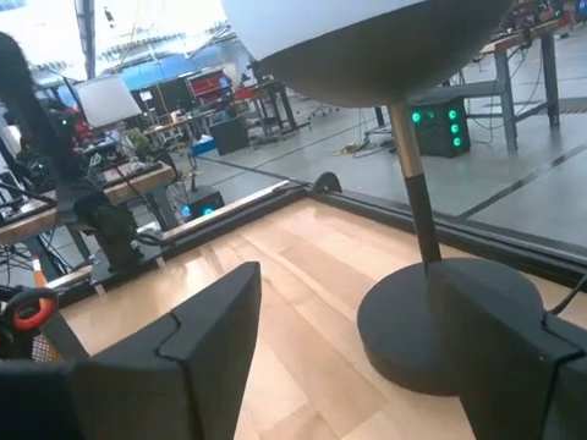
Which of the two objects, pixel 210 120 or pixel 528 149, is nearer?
pixel 528 149

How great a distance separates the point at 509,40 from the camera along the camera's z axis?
2.993 meters

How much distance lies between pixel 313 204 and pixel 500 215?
1.827 metres

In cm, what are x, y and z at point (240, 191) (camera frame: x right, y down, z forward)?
(-52.6, -28.8, 400.1)

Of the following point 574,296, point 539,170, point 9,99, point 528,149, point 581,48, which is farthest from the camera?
point 581,48

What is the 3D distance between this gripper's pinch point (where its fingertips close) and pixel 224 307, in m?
0.043

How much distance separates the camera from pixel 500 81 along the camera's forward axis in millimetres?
3088

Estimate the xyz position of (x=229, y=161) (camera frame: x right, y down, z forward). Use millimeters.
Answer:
(-887, -811, 5582)

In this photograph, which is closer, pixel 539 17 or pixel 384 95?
pixel 384 95

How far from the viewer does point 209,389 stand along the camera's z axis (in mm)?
67

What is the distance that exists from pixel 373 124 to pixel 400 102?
492.1cm

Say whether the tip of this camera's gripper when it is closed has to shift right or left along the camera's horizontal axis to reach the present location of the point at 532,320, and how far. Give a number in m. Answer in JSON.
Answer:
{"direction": "right", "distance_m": 0.028}

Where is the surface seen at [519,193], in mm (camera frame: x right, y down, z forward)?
(1407, -164, 2392)

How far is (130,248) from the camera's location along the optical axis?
2.397 ft

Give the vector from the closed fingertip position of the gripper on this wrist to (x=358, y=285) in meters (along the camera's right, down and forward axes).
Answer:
(0.062, 0.059, 0.360)

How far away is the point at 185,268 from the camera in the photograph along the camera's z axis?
698 millimetres

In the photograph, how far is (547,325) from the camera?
6.8 centimetres

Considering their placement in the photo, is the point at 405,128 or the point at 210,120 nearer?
the point at 405,128

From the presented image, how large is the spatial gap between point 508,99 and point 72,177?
335.9 centimetres

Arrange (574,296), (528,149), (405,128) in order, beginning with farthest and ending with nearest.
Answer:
(528,149), (574,296), (405,128)

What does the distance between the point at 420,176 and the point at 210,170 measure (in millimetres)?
5299

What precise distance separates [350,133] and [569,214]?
3168 mm

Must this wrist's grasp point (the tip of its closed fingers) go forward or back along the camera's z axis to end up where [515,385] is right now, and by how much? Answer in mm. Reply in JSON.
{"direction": "back", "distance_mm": 38}

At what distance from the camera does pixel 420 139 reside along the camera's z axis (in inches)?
140.13

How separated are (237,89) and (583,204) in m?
4.239

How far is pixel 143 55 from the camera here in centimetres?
486.3

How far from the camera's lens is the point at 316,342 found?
0.397 metres
